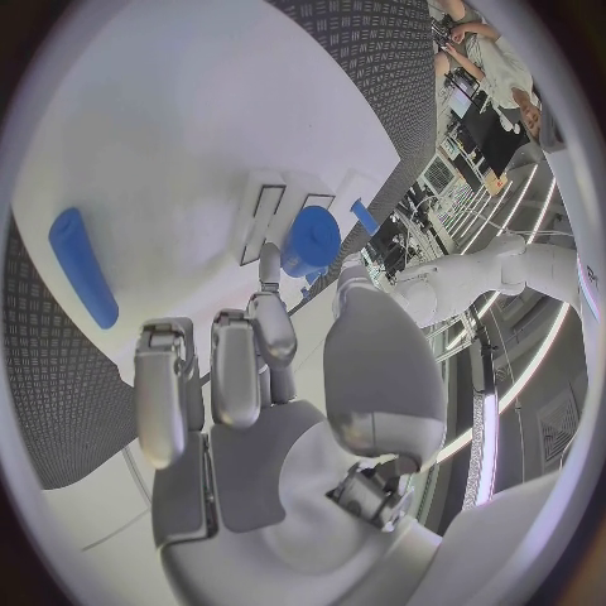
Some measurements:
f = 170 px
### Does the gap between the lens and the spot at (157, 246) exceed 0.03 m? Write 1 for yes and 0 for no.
1

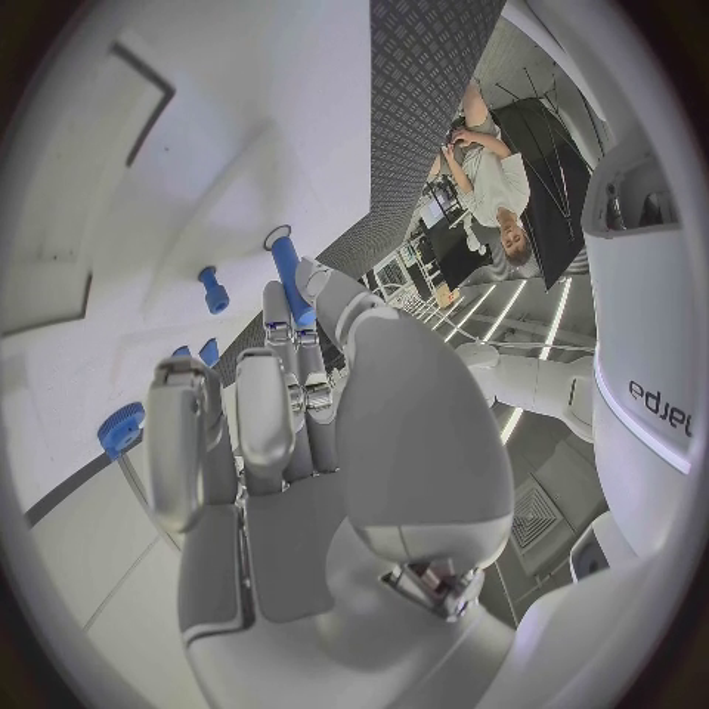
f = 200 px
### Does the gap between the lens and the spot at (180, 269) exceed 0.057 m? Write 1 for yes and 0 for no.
1

